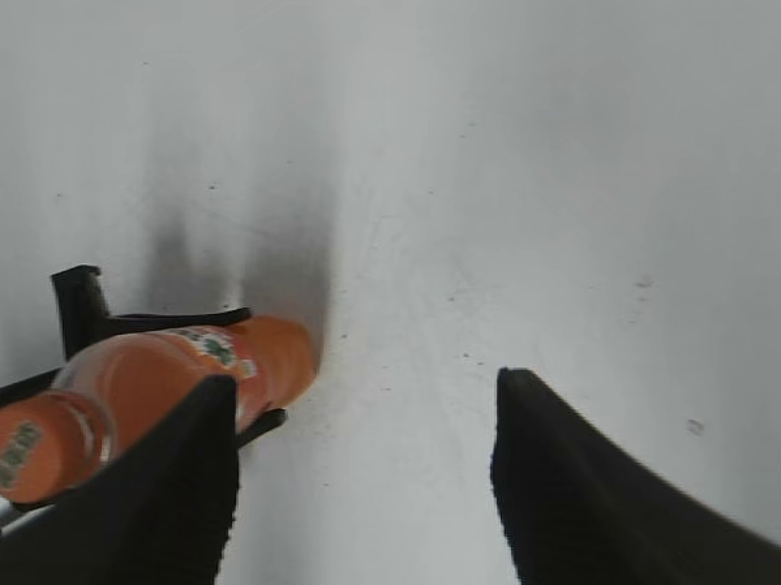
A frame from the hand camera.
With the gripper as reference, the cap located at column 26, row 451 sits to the left.
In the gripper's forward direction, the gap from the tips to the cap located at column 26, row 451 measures 5.5 cm.
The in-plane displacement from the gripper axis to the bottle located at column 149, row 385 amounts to 7.7 cm to the left and 5.5 cm down.
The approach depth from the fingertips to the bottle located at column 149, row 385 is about 10.1 cm.
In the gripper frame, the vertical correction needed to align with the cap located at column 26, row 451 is 4.8 cm down.
